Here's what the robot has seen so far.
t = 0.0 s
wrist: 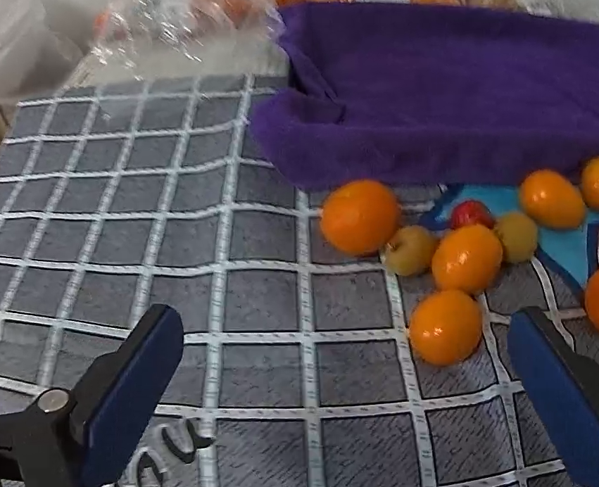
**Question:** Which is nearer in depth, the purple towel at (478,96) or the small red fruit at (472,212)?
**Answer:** the small red fruit

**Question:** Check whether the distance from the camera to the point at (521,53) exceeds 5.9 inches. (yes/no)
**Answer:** yes

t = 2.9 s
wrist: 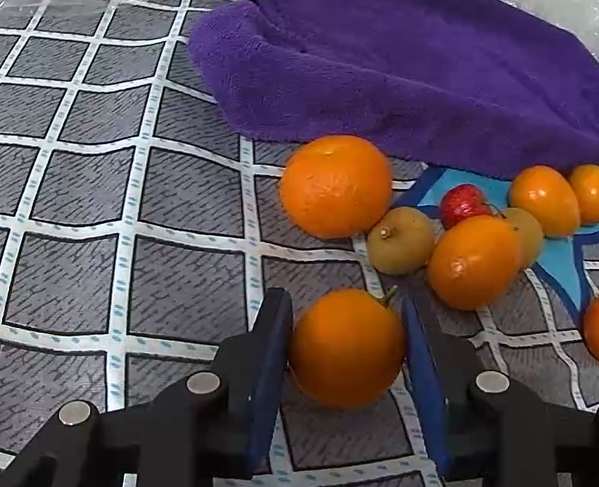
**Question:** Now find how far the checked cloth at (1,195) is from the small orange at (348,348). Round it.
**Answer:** 5 inches

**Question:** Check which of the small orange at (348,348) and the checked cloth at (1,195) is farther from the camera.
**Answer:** the checked cloth

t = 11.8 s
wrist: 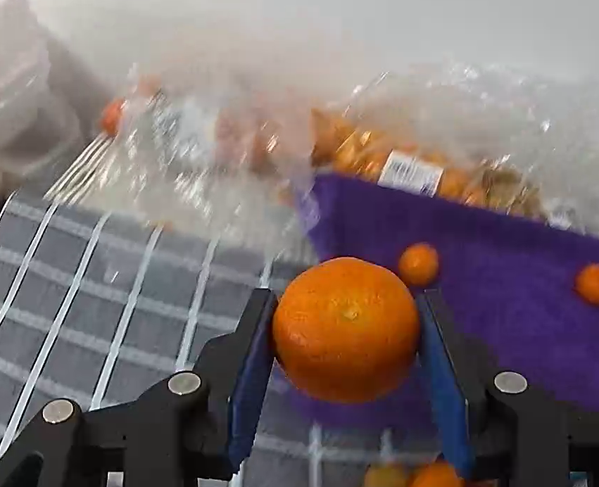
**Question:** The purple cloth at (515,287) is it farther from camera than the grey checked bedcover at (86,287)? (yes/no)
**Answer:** yes

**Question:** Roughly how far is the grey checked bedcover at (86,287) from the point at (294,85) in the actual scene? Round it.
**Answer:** 13 inches

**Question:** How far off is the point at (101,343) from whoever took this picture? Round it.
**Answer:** 10 inches

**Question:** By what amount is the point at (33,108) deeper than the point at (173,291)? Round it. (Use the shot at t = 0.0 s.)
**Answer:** 4 inches

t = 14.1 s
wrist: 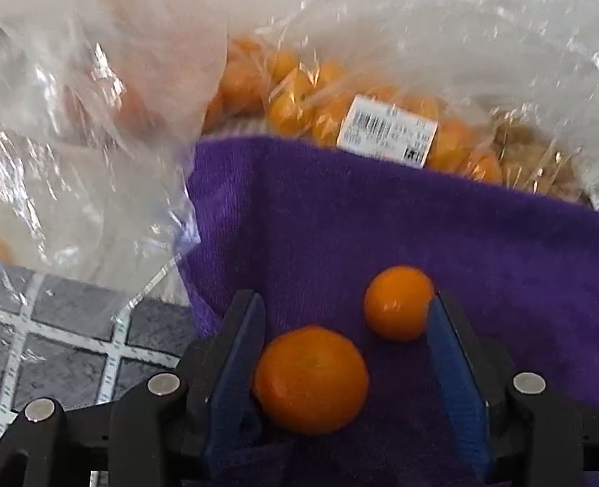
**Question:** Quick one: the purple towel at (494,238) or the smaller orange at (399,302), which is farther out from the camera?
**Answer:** the purple towel

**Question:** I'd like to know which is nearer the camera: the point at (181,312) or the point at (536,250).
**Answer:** the point at (181,312)

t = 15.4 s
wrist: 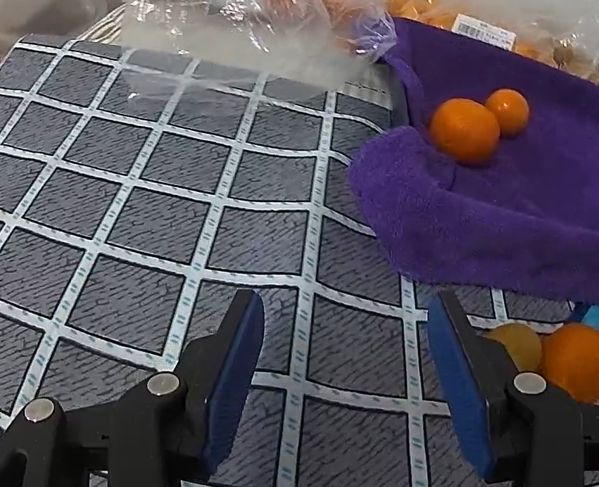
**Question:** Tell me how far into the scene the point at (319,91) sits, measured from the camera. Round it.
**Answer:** 10 inches

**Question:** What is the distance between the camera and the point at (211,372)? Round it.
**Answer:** 3 inches

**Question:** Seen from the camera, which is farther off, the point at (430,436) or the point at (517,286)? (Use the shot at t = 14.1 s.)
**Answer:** the point at (517,286)

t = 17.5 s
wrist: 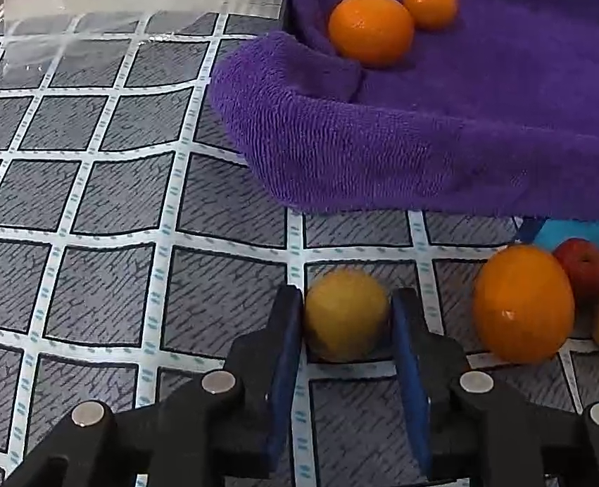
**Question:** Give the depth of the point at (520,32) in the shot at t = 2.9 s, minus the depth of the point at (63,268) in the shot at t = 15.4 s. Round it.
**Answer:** 7 inches

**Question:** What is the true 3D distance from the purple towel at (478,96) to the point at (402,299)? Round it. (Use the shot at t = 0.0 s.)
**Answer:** 7 inches

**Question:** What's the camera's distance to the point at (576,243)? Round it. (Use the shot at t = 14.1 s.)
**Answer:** 9 inches

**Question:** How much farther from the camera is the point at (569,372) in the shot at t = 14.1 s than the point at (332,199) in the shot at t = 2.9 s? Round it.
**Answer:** 2 inches

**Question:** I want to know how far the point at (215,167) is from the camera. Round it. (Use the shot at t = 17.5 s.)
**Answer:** 6 inches

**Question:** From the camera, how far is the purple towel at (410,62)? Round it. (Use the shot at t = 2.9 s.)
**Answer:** 10 inches

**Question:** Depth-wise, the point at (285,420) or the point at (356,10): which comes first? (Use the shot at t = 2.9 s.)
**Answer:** the point at (285,420)

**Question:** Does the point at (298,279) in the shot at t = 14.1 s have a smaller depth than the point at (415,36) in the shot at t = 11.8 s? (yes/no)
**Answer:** yes

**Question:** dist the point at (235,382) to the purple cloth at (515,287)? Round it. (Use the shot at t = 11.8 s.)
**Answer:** 13 inches

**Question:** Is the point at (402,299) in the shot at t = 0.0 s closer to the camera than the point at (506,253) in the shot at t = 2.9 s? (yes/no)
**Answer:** no

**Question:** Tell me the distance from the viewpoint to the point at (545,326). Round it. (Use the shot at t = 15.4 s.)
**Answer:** 7 inches

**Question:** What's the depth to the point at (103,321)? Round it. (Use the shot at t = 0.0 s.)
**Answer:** 8 inches

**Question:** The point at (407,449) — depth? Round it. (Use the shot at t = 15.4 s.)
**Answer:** 5 inches

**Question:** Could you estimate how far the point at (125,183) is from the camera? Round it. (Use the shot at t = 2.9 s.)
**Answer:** 6 inches

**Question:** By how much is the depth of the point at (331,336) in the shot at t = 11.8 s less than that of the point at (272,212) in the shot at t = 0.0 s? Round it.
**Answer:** 5 inches

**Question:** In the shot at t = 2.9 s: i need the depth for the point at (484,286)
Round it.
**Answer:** 5 inches

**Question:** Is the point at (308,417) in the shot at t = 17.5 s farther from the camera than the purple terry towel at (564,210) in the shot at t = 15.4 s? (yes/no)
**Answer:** no

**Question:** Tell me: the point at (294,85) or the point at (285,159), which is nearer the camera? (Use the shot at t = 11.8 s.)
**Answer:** the point at (285,159)

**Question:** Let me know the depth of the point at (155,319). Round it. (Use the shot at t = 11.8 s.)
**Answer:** 11 inches

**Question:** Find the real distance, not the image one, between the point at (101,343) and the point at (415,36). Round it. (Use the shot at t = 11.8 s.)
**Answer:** 17 inches

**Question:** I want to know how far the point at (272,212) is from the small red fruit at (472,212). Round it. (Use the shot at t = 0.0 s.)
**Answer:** 4 inches

